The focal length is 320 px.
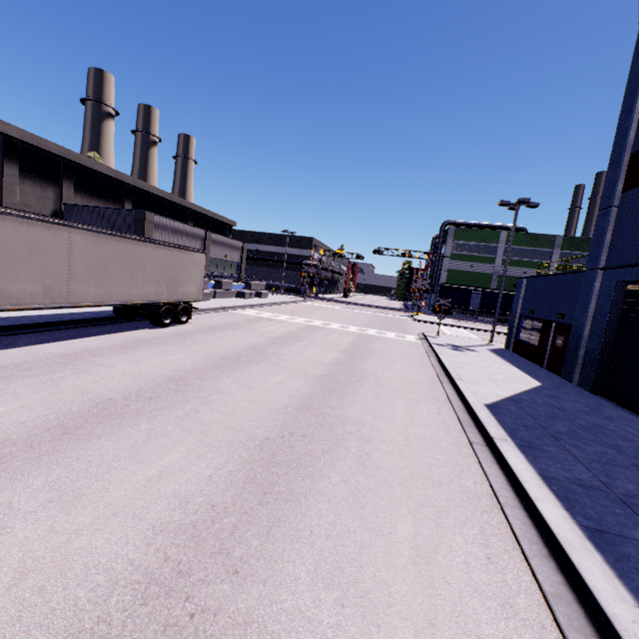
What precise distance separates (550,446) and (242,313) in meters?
21.2

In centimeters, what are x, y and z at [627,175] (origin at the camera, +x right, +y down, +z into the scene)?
(1210, -567, 1255)

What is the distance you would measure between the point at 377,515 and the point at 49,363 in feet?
30.7

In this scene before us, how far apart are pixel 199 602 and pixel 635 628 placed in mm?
4185

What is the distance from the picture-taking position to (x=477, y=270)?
53500mm

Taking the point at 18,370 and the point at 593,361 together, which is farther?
the point at 593,361

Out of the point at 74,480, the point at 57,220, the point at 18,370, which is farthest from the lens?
the point at 57,220

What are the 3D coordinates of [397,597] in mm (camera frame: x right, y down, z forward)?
(826, 2929, 3365)

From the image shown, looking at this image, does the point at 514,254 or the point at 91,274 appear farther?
the point at 514,254

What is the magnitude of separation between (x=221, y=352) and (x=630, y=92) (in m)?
19.3

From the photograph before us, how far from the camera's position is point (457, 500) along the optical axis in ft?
16.8

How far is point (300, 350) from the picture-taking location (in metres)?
14.3

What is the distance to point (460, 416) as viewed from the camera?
28.3ft

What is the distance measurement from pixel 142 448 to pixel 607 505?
299 inches

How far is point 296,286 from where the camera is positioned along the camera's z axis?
5625cm

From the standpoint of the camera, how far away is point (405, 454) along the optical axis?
250 inches

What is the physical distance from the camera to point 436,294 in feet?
183

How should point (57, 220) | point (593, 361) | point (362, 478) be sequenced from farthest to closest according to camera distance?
1. point (593, 361)
2. point (57, 220)
3. point (362, 478)

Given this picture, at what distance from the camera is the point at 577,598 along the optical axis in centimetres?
355

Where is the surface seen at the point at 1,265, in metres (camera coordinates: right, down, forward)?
(-8.65, -1.48, 8.70)

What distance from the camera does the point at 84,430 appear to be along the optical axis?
5.71 metres

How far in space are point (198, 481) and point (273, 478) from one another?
1.12 m
